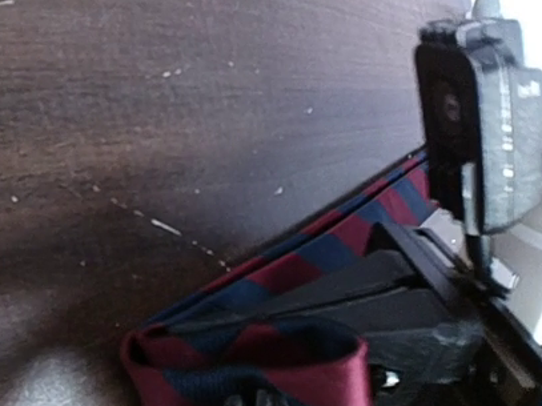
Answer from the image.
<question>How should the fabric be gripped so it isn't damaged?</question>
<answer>Gently, without pulling or snagging it</answer>
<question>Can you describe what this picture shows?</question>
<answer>A striped dark red and navy piece of fabric lies on a dark, scuffed wooden-looking surface, with black gripper parts and a small boxy device on the right.</answer>
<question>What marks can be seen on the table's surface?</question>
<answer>Small pale scratches and specks</answer>
<question>Determine whether the surface at column 325, row 176 or the surface at column 12, row 96 is closer to the camera.</question>
<answer>The surface at column 12, row 96.</answer>
<question>Which is nearer to the camera, would you say: the surface at column 260, row 184 or the dark tabletop seen at column 77, row 117?</question>
<answer>The dark tabletop seen at column 77, row 117.</answer>
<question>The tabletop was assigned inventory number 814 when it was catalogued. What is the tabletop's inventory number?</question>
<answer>814</answer>
<question>I want to know how far the surface at column 85, row 44 is from the camera. Use cm.</question>
<answer>Approx. 11.9 centimetres.</answer>
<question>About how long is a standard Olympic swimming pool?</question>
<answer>50 metres</answer>
<question>What's the camera-distance offset of the surface at column 163, row 101 beyond the surface at column 61, row 79, in cm?</question>
<answer>Approx. 2.9 centimetres.</answer>
